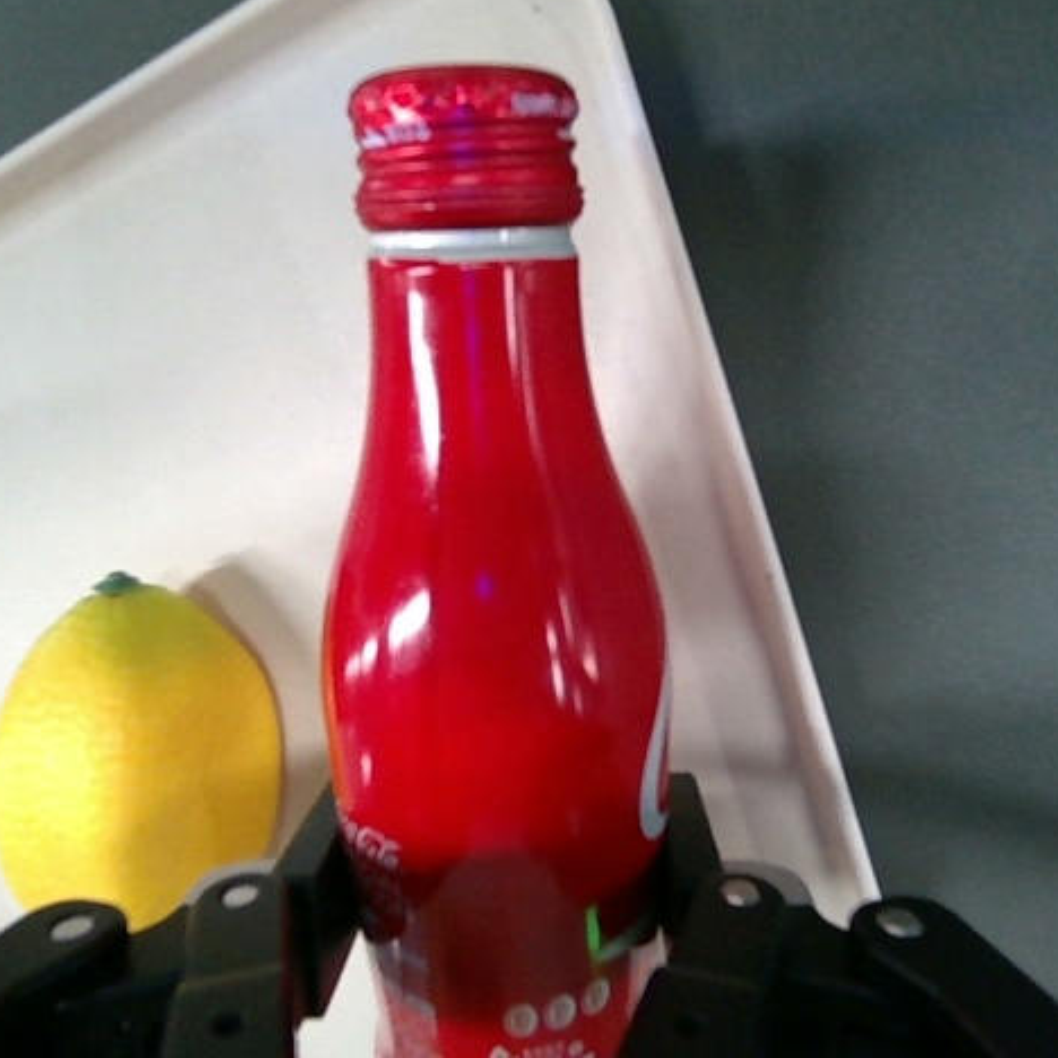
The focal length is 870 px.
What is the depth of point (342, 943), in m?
0.127
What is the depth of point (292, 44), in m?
0.174
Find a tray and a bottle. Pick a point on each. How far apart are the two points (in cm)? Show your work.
Tray: at (98, 358), depth: about 20.4 cm
Bottle: at (493, 656), depth: about 10.8 cm
Gap across the image: about 11.4 cm
Depth gap = 20.4 - 10.8 = 9.6 cm
Distance = sqrt(gap across the image^2 + depth gap^2) = sqrt(11.4^2 + 9.6^2) = 14.9 cm
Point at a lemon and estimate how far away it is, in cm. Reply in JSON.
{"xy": [136, 731], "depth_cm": 16.3}
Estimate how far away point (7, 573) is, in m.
0.227
